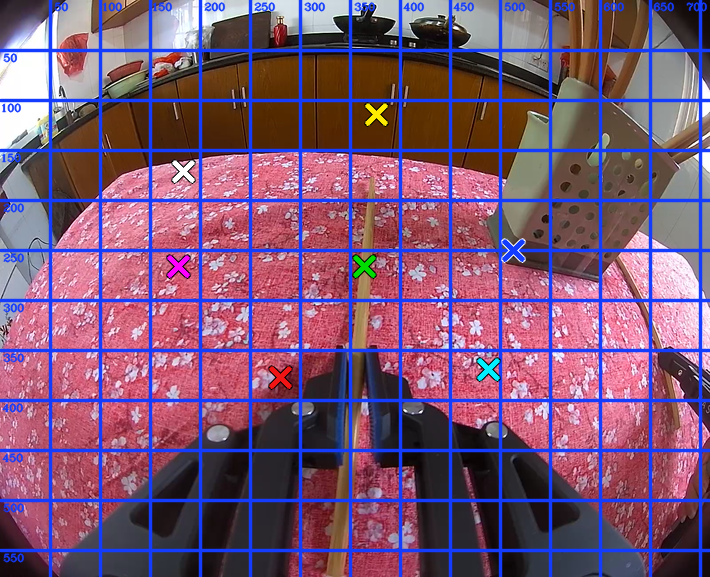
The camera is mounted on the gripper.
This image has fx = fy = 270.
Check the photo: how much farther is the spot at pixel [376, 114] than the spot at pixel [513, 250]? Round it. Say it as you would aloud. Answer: eighty-seven centimetres
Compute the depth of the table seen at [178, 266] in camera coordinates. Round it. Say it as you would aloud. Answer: fifteen centimetres
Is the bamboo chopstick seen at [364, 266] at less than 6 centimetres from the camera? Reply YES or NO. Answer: NO
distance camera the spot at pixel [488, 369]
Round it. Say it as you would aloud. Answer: twelve centimetres
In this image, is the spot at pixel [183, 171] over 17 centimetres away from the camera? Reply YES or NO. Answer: YES
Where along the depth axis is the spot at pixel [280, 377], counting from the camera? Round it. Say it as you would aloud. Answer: twelve centimetres
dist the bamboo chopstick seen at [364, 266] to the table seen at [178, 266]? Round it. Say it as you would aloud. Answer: twelve centimetres
